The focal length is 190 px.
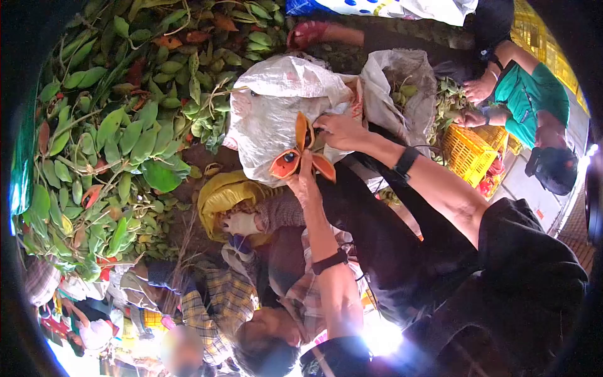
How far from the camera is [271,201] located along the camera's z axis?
649 millimetres

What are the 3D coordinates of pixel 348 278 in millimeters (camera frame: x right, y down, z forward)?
(79, 153, 337)

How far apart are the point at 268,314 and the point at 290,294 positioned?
0.093 m

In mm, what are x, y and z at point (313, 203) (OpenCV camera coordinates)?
(13, 11, 377)

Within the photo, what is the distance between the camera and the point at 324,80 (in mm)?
352

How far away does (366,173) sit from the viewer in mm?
613

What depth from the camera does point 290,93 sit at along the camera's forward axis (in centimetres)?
38.4

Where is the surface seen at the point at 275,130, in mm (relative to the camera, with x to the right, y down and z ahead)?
(-73, -155, 424)

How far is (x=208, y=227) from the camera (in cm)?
81.2

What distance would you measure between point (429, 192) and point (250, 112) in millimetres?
430

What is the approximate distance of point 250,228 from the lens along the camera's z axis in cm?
64.1

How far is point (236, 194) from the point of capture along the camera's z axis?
62.8cm

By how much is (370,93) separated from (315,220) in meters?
0.312

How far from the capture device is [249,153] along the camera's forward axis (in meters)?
0.447

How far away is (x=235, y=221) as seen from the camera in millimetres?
671
